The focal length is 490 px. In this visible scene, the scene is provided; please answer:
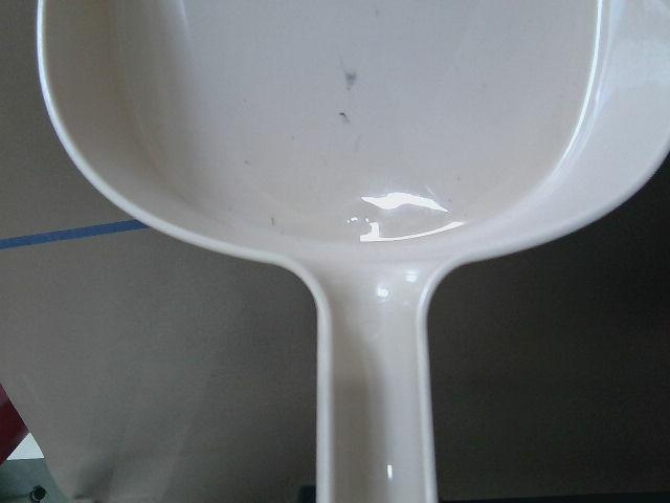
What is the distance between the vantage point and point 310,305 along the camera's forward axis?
1.604 feet

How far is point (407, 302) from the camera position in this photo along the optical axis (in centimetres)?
14.6

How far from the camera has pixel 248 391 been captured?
0.548 metres

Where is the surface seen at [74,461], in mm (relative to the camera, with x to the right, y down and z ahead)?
(-337, 268, 627)

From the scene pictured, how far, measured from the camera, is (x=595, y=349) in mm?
475

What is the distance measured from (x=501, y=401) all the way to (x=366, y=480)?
1.413ft

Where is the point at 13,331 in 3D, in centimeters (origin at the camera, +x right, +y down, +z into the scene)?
(-35.8, 8.6, 53.8)

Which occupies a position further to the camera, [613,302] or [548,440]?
[548,440]

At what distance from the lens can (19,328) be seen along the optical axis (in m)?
0.536

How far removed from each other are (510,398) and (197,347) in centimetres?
33.8

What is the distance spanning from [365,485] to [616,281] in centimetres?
39.8

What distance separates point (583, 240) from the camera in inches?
16.83

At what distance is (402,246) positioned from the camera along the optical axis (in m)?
0.195

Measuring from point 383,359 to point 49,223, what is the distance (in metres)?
0.449

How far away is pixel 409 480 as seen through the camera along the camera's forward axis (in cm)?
12.9

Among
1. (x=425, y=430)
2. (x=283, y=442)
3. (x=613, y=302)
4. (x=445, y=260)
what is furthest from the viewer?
(x=283, y=442)

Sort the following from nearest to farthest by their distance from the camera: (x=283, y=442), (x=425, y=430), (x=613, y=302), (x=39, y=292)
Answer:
(x=425, y=430)
(x=613, y=302)
(x=39, y=292)
(x=283, y=442)

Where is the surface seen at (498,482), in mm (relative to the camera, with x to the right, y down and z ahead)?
(191, 267, 570)

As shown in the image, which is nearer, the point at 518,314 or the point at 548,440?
the point at 518,314

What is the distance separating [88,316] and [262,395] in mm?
206

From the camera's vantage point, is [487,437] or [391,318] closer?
[391,318]

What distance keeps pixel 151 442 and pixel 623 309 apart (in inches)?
21.54

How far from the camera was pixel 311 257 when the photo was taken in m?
0.158
